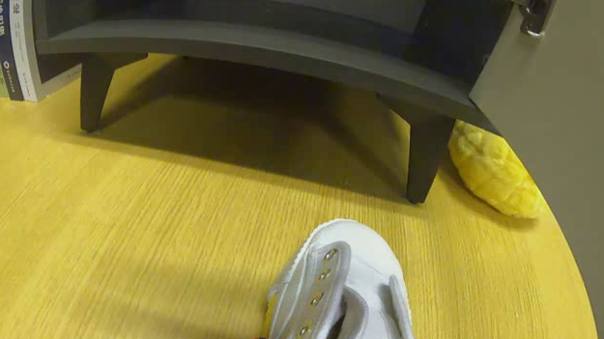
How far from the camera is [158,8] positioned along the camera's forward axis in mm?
257

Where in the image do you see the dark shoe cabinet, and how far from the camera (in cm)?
(273, 42), 19.0 cm

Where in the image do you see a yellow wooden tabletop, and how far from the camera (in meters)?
[61,265], 0.161 meters

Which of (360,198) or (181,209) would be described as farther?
(360,198)

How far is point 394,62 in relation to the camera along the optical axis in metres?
0.215

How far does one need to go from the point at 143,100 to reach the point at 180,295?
267 mm

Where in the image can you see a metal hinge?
(534, 3)

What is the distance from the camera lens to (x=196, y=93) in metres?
0.357

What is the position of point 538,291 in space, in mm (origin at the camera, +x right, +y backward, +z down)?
(233, -220, 119)

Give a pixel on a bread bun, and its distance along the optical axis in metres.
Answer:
(494,170), 0.280 metres

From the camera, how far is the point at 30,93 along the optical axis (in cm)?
28.7

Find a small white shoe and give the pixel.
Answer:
[353, 313]

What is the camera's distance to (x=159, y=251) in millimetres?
189

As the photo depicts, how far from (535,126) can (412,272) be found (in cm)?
14.8

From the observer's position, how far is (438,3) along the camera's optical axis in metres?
0.317

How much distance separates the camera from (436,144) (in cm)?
23.8

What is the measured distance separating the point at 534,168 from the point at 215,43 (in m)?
0.193

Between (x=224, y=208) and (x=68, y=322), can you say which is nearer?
(x=68, y=322)

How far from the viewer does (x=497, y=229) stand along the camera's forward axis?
273 millimetres

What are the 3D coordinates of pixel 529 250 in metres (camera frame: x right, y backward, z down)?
(0.240, -0.260, 0.084)

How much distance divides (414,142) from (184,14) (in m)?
0.233

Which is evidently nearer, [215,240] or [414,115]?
[215,240]
